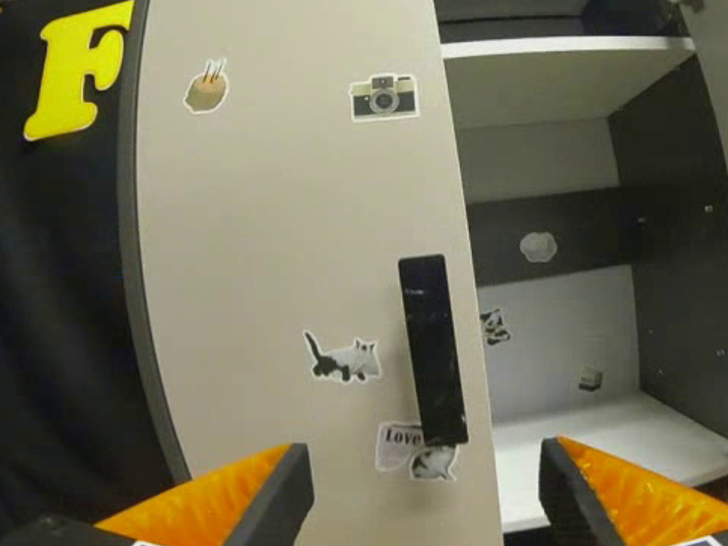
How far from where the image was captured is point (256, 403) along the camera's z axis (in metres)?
0.355

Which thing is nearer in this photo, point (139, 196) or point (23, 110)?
point (139, 196)

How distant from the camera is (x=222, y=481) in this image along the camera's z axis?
0.125 m

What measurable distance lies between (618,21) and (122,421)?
42.72 inches

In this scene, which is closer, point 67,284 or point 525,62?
point 525,62

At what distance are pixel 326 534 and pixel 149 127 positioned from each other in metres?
0.412

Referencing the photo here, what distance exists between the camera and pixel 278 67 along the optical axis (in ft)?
1.113

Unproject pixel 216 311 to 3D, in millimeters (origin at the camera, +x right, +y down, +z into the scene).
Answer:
(-112, 35, 352)

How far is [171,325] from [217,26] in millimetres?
280

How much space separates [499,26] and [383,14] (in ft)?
1.215

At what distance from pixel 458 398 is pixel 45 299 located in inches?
32.64

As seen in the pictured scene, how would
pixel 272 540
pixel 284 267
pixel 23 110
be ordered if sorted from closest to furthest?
1. pixel 272 540
2. pixel 284 267
3. pixel 23 110

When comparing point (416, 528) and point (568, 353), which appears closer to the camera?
point (416, 528)

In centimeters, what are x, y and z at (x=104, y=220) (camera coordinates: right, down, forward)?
(-47.4, -9.3, 78.4)

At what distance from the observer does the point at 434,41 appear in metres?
0.325

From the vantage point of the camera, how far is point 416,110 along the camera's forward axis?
12.92 inches

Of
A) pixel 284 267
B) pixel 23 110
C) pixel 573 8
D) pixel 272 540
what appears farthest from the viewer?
pixel 23 110

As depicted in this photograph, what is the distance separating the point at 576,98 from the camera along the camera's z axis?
1.605 ft

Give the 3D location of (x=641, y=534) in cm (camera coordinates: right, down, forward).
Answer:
(5.8, 6.9, 7.9)

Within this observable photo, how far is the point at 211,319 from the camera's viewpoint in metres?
0.353

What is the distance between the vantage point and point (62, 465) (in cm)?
80.4

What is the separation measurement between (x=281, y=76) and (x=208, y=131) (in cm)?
7.4

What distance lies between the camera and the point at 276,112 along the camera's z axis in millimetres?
340
